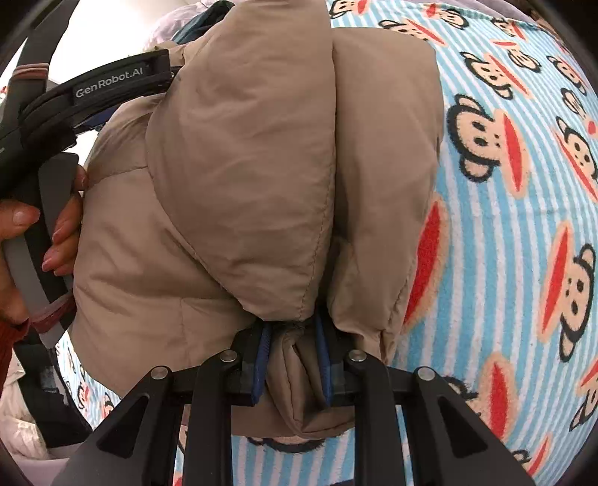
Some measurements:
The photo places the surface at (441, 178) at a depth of 0.115m.
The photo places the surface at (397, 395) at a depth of 0.062m.
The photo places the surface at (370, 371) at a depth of 0.065m.
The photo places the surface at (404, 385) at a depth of 0.062m.
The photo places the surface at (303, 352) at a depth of 0.094m.
